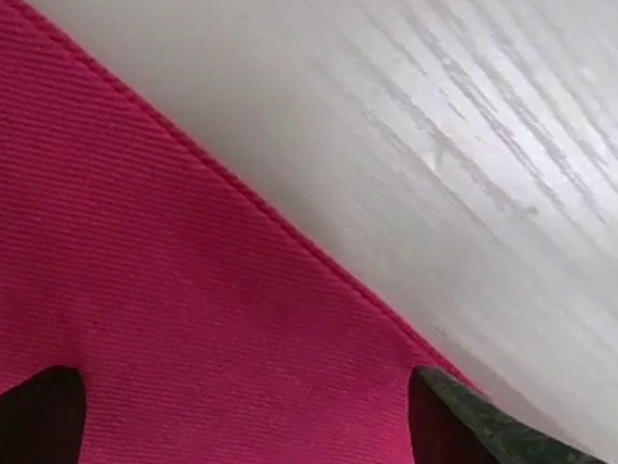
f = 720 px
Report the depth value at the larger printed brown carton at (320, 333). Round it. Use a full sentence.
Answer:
I don't see any larger printed brown carton in this image.
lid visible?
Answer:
no
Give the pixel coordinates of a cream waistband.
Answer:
I don't see the cream waistband anywhere in the frame.
